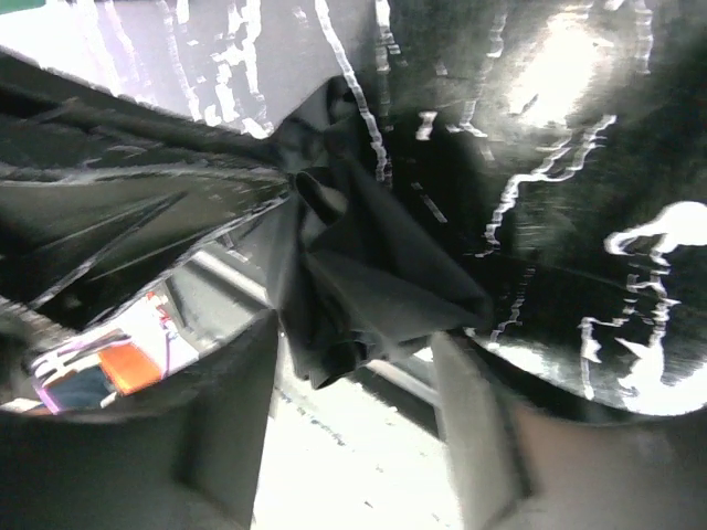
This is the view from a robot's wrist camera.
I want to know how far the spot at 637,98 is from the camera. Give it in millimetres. Approximately 79 millimeters.
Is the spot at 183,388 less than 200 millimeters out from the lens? Yep.
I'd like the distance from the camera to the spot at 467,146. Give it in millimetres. Approximately 109 millimeters.
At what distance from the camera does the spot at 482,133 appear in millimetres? Approximately 105 millimeters.
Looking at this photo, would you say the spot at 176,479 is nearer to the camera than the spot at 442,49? Yep.
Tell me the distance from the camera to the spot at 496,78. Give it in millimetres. Approximately 96 millimeters.
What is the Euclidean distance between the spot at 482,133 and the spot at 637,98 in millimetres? Approximately 33 millimeters.
